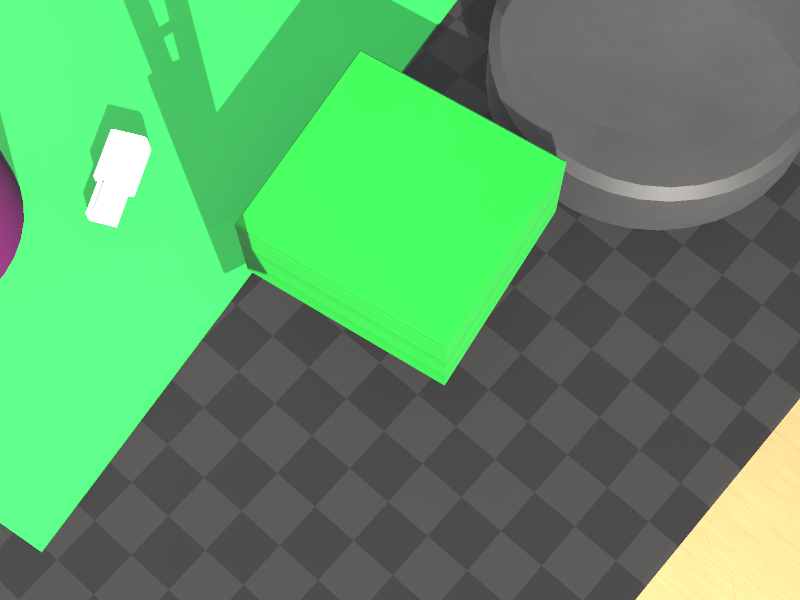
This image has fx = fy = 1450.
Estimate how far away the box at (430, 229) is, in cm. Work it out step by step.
Real size: about 9.7 cm
Endpoints: (290, 147), (512, 277)
Apparent size = sqrt((512 - 290)^2 + (277 - 147)^2) = 257 px
Depth = focal length * real size / apparent size = 1450 * 9.7 / 257 = 54.7 cm
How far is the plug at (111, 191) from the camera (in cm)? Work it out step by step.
Real size: about 3.8 cm
Endpoints: (100, 223), (132, 134)
Apparent size = sqrt((132 - 100)^2 + (223 - 134)^2) = 95 px
Depth = focal length * real size / apparent size = 1450 * 3.8 / 95 = 58.0 cm
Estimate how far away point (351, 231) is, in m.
0.518
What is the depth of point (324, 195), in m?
0.523
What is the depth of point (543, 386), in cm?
54.7
